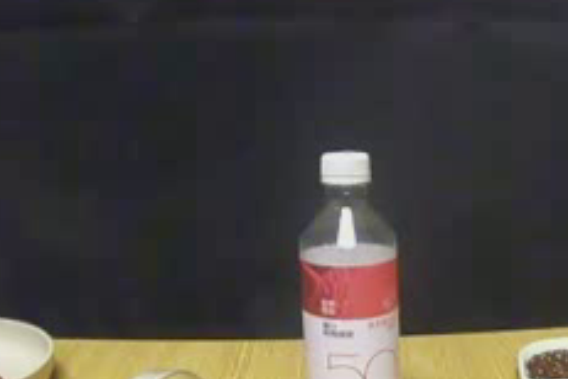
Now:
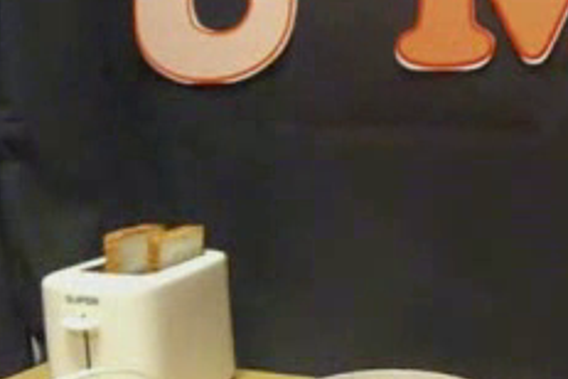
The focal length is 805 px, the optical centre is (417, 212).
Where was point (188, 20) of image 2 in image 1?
out of view
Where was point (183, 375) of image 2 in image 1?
out of view
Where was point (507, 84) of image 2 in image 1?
out of view
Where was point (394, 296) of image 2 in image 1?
out of view
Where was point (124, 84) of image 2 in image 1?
out of view
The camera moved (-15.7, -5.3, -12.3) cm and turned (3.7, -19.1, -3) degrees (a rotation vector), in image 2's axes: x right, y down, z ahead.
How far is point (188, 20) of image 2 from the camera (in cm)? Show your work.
In image 1: out of view, so can't triangulate
Estimated depth ≈ 98.6 cm
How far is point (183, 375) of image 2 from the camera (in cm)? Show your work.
In image 1: out of view, so can't triangulate
Estimated depth ≈ 71.0 cm
